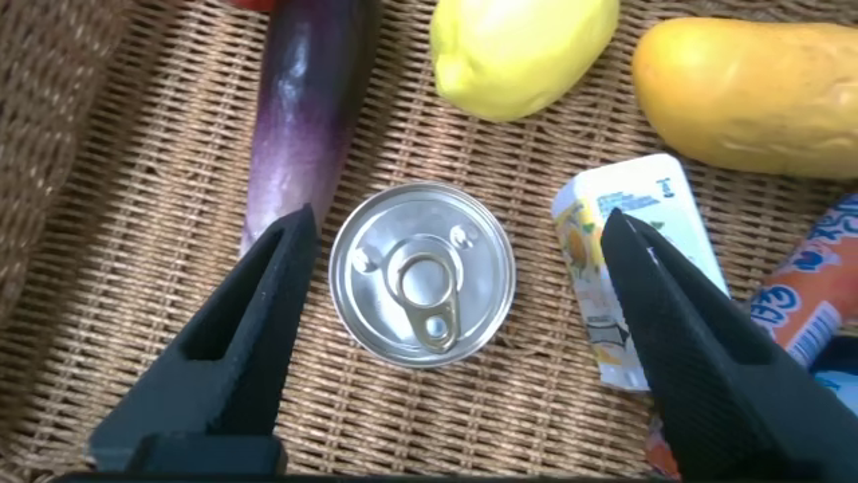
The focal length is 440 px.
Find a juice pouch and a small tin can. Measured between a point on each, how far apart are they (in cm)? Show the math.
Juice pouch: pixel (681, 218), depth ~ 15.2 cm
Small tin can: pixel (422, 275), depth ~ 15.1 cm
Gap across the image ~ 9.3 cm
Depth gap = 15.2 - 15.1 = 0.1 cm
Distance = sqrt(gap across the image**2 + depth gap**2) = sqrt(9.3**2 + 0.1**2) = 9.3 cm
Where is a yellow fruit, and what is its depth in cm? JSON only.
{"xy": [758, 94], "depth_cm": 16.0}
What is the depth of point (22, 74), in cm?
16.7
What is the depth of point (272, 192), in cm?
15.8
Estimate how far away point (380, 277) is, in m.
0.150
